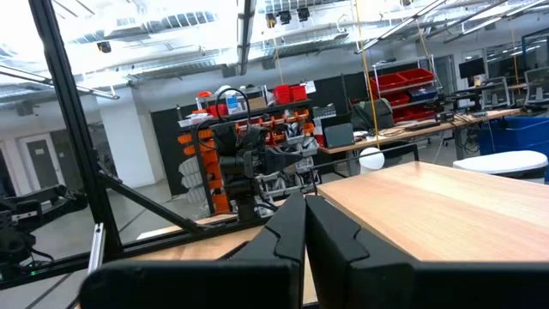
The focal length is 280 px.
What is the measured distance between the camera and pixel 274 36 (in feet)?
14.898

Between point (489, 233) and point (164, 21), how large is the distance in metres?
4.214

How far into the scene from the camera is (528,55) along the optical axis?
4.660 meters

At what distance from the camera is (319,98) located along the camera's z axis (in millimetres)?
4948

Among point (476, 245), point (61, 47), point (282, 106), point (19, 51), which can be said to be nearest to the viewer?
point (476, 245)

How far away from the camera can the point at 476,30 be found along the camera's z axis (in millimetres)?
4697

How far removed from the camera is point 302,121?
2.395 metres

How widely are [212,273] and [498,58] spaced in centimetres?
627.4

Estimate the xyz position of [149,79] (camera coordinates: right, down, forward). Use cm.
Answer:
(-221.6, -135.3, 483.7)

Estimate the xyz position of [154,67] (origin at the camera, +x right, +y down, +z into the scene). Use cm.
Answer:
(-202.3, -148.9, 460.4)

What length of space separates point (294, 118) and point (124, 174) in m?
3.889

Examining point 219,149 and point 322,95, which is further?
point 322,95

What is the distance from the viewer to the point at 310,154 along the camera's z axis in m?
2.359

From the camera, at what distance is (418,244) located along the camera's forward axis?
0.740 feet

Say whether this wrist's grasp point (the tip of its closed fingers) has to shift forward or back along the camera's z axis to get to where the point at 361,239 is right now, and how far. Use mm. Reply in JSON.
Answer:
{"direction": "back", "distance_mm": 44}

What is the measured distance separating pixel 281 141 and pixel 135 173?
362.2 centimetres

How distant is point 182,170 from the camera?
2.861 meters

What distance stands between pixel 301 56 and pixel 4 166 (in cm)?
514.7

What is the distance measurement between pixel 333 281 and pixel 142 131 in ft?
17.787

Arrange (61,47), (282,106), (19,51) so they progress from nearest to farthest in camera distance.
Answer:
(61,47) < (282,106) < (19,51)

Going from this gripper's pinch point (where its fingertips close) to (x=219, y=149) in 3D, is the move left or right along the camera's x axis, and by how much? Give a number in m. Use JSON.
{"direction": "left", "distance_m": 0.150}

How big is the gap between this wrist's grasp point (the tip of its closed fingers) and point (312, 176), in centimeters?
228.4

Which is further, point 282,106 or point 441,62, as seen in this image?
point 441,62

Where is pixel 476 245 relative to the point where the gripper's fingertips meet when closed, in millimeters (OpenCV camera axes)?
(140, 49, 96)

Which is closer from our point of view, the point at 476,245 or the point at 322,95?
the point at 476,245

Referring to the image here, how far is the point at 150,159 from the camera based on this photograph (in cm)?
494.2

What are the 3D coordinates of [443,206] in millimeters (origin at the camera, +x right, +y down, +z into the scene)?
(173, 51, 282)
